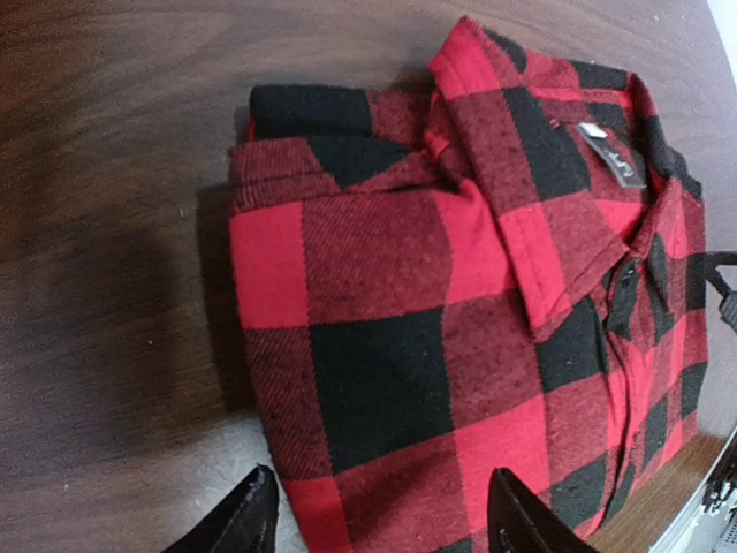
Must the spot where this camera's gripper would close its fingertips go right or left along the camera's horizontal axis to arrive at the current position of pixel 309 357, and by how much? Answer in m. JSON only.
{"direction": "left", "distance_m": 0.019}

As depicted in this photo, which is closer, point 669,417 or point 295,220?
point 295,220

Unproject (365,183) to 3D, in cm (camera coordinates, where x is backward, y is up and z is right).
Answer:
(-10.8, 3.0, -0.4)

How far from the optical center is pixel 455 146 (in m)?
0.117

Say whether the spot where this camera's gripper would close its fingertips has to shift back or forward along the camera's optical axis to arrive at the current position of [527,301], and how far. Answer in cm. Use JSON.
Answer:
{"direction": "forward", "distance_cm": 2.4}

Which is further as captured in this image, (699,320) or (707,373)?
(707,373)

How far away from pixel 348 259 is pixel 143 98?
86 mm

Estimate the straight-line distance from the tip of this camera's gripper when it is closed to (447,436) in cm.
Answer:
2.6

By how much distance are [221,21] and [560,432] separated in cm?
18.9

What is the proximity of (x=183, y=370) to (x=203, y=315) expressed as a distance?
0.019 m

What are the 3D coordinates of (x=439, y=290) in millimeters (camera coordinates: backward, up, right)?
(-108, -1, 17)

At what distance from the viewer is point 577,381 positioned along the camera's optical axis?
127 millimetres

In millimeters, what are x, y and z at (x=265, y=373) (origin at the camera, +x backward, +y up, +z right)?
(-94, -22, -29)

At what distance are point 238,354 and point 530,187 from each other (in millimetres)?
108

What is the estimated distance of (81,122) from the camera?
90 mm

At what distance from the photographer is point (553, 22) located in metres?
0.172

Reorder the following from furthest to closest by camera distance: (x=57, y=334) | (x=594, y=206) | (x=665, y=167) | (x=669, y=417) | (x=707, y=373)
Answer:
(x=707, y=373), (x=669, y=417), (x=665, y=167), (x=594, y=206), (x=57, y=334)

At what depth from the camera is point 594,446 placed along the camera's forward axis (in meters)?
0.132

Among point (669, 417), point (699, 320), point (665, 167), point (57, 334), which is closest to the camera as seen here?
point (57, 334)

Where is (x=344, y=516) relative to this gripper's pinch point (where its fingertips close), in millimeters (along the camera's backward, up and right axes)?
(-4, -12, -11)

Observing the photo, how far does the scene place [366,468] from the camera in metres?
0.100

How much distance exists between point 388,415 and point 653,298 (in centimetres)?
14.5

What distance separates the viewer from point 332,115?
115mm

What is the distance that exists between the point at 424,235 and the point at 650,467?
199mm

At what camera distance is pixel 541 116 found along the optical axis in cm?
11.7

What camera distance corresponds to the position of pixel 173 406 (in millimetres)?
108
